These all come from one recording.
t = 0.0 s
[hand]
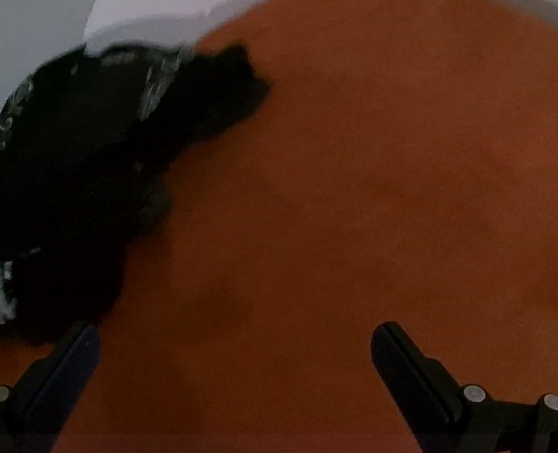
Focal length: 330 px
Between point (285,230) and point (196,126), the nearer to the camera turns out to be point (285,230).
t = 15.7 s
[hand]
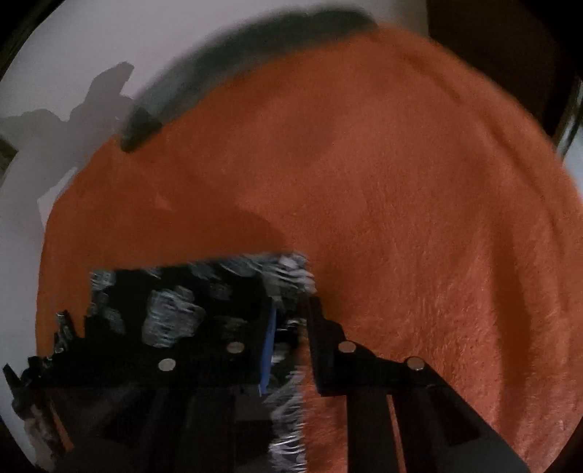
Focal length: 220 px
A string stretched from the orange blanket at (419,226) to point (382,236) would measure 2.8 centimeters.
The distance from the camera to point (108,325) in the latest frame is 14.6 centimeters.
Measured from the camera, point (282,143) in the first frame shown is 40.2 centimeters away.
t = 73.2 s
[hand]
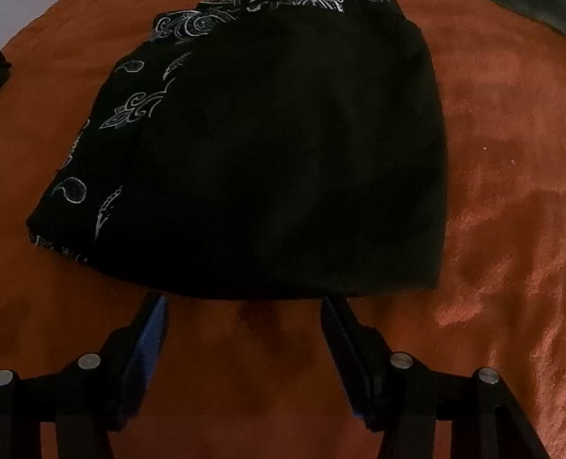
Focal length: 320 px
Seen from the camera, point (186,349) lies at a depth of 16.9 centimeters.
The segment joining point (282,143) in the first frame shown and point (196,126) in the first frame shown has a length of 11.4 centimeters.
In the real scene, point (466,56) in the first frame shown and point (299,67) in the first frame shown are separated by 31.3 centimeters, point to point.
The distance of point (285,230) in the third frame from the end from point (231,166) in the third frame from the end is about 11.6 centimeters.
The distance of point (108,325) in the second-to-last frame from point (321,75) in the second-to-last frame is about 36.8 centimeters.
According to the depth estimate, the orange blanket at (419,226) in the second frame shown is 13.2 centimeters from the camera.
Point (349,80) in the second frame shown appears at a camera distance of 20.4 centimeters.
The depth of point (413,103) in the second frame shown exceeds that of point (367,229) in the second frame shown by 2.2 centimeters.
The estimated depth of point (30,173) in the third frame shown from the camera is 24.2 centimeters.
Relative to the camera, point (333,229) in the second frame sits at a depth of 15.2 centimeters.
